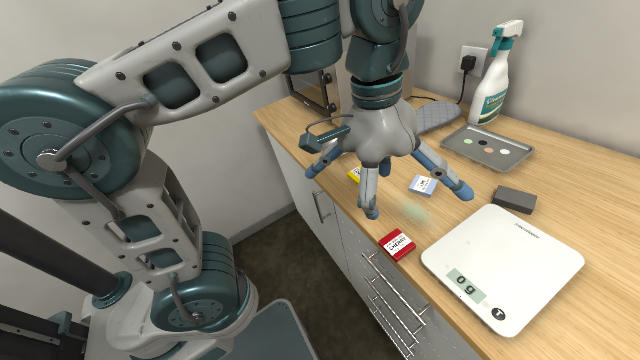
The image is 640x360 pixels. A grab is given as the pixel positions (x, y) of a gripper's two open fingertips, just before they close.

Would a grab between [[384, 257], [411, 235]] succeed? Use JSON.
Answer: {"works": true}

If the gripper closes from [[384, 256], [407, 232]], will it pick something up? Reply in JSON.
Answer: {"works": true}

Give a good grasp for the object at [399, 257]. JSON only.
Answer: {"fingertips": [[381, 254], [412, 234]]}

